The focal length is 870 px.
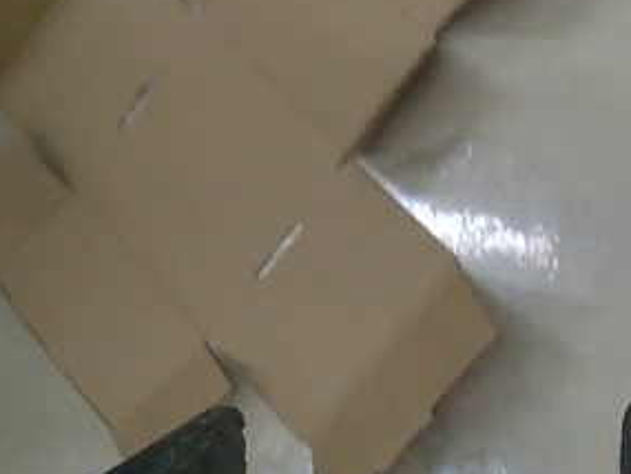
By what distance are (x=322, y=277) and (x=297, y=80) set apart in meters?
0.084

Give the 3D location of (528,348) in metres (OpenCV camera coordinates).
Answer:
(0.077, 0.041, 0.309)

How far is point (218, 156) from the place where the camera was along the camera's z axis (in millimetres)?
391

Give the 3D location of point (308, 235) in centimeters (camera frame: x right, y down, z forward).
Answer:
(-0.2, 0.0, 36.2)

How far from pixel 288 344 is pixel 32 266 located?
0.147 m

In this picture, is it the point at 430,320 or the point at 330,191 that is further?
the point at 330,191

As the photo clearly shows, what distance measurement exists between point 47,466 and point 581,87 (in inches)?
11.51

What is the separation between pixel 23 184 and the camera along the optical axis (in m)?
0.440

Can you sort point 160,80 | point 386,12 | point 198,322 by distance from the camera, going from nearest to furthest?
point 386,12, point 198,322, point 160,80

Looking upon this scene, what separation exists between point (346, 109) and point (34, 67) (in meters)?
0.177

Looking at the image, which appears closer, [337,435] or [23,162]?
[337,435]

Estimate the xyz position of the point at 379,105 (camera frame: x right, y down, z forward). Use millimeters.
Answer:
(26, -52, 353)

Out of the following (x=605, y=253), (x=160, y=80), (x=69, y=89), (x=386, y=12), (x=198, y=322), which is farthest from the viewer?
(x=69, y=89)

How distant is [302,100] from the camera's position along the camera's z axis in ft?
1.222

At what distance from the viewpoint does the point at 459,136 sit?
335 mm

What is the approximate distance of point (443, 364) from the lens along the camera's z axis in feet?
1.038

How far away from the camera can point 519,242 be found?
317 mm

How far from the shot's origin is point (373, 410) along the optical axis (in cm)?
33.2

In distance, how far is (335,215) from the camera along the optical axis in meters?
0.357

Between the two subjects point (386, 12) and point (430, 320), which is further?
point (386, 12)

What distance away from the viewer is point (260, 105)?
38.3 centimetres

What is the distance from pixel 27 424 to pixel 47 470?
0.082 ft

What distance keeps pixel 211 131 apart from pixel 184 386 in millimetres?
111
